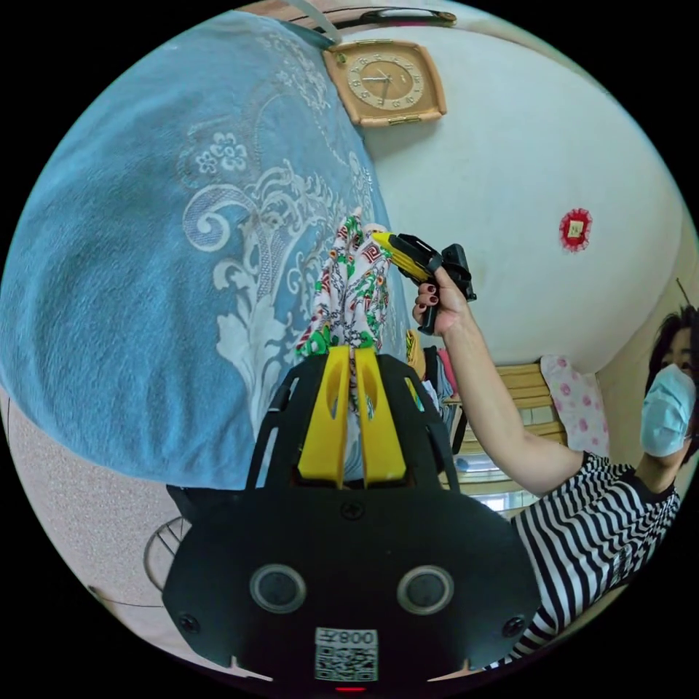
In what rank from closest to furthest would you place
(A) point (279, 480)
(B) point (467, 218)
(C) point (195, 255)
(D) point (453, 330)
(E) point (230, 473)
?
(A) point (279, 480) < (C) point (195, 255) < (E) point (230, 473) < (D) point (453, 330) < (B) point (467, 218)

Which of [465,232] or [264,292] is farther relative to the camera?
[465,232]

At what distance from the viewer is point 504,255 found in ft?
3.071

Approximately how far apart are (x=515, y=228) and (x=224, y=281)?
1345 millimetres

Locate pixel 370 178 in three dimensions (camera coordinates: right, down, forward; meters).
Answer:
(0.067, -0.643, 0.582)

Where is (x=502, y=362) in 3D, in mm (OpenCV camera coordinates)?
(1670, 87, 1905)

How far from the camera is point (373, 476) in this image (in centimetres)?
6.1

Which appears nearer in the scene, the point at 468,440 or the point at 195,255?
the point at 195,255

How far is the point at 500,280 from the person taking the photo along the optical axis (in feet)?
3.598

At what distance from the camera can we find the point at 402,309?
1.174 metres

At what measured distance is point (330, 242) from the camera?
29.6 centimetres

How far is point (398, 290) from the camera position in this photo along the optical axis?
3.426 ft

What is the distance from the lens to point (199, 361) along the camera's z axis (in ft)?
0.326

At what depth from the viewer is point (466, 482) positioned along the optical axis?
1532 millimetres

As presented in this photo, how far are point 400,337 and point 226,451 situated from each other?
1.015 meters

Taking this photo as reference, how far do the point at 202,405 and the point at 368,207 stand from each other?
0.689 m

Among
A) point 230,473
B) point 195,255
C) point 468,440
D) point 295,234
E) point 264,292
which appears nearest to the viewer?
point 195,255

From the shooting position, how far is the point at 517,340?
156.5 centimetres

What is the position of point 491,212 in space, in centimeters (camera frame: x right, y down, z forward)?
(71.8, -72.9, 74.8)

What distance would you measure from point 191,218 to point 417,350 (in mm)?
1377

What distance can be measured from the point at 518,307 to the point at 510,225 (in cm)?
72.1

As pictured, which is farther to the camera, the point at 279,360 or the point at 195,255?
the point at 279,360

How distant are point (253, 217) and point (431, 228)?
1.086 m
